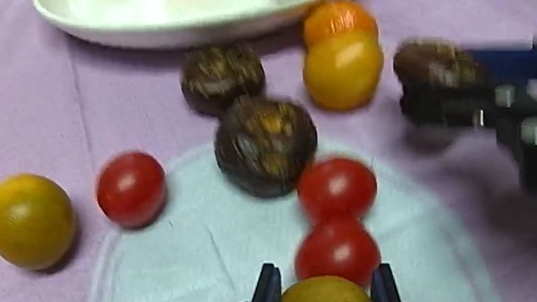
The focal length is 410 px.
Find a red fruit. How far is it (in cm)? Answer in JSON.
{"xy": [336, 248], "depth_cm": 13.4}
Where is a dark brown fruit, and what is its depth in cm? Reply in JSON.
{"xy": [266, 140], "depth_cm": 16.4}
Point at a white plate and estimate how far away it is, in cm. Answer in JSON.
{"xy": [140, 13], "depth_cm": 24.4}
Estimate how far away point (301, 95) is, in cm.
21.4
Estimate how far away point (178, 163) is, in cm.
17.9
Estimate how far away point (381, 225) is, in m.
0.17
